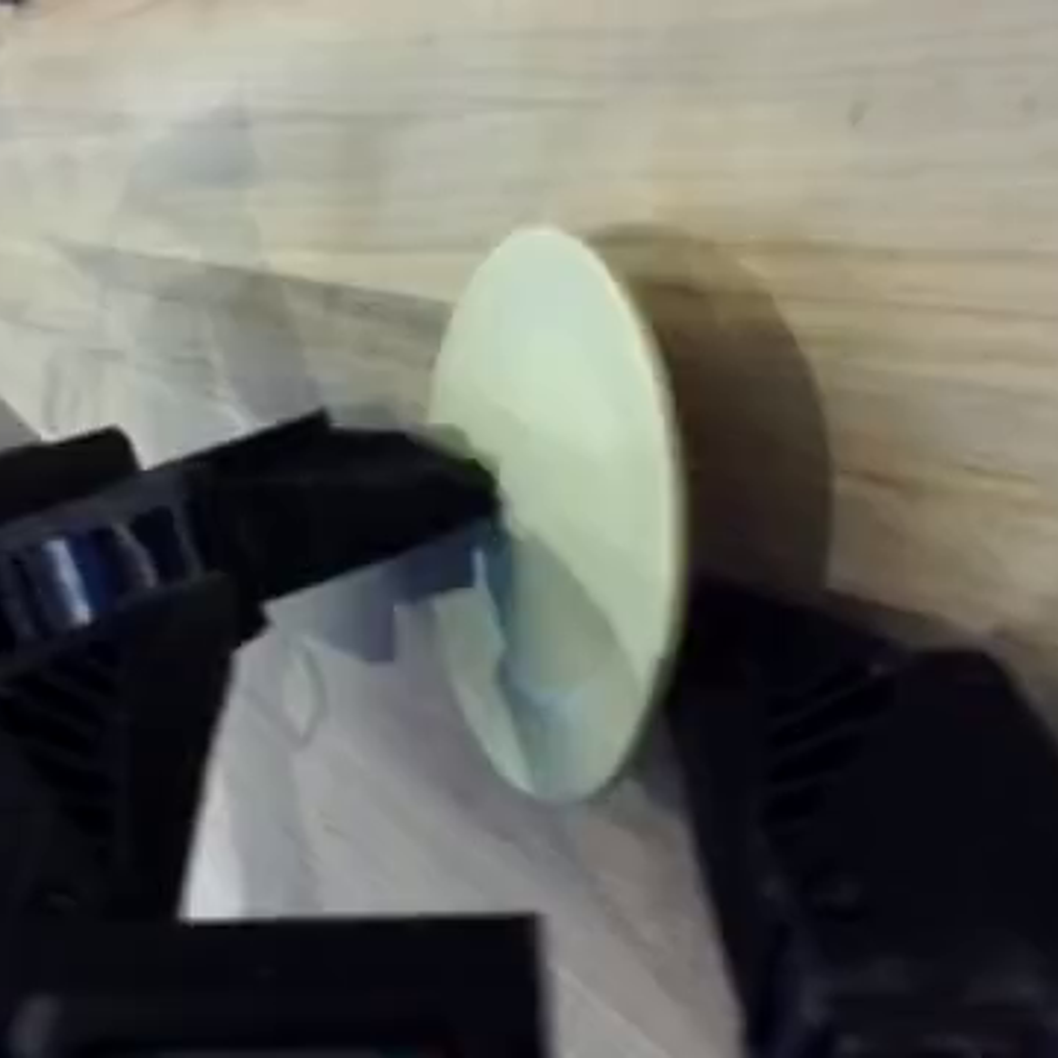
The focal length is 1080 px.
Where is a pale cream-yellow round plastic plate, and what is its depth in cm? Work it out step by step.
Location: (551, 395)
Opposite edges: (554, 230), (563, 800)
Apparent span = sqrt((563 - 554)^2 + (800 - 230)^2) = 570 px
Physical span: about 10.9 cm
Depth = focal length * physical span / apparent span = 1080 * 10.9 / 570 = 20.7 cm
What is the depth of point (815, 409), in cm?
18.9
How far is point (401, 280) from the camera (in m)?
0.285
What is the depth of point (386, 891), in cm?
30.7
